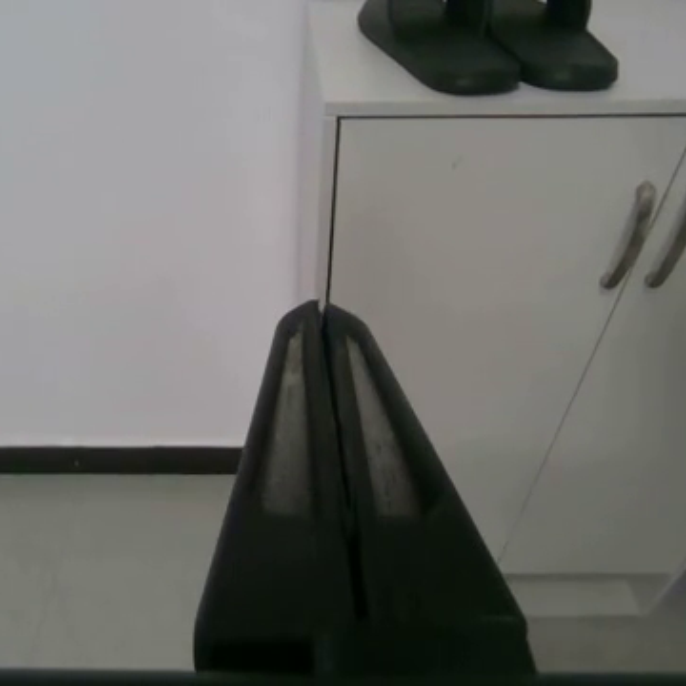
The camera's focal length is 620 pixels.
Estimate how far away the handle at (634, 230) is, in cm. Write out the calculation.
Physical size ≈ 8.9 cm
Edges: (611, 289), (652, 186)
Size in the image = √((652 − 611)² + (289 − 186)²) = 111 px
Distance from the camera = focal length × physical size / size in the image = 620 × 8.9 / 111 = 49.7 cm
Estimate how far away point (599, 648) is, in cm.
93.3
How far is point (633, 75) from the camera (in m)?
0.452
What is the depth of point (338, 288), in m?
0.518
